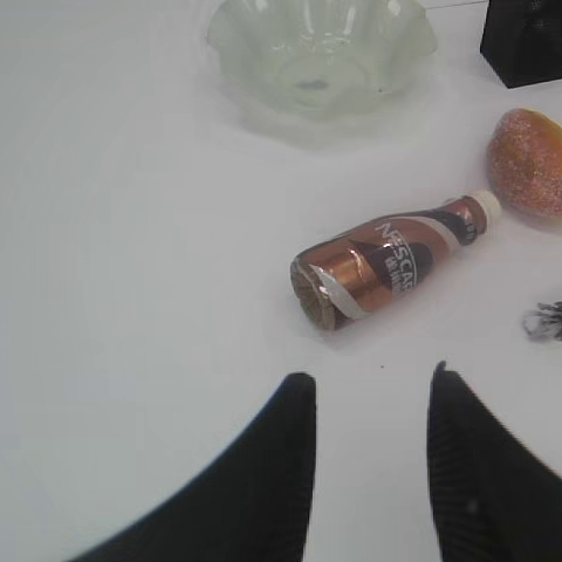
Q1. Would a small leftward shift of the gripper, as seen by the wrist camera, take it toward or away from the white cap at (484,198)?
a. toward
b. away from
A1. b

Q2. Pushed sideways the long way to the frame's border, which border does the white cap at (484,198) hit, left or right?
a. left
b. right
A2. a

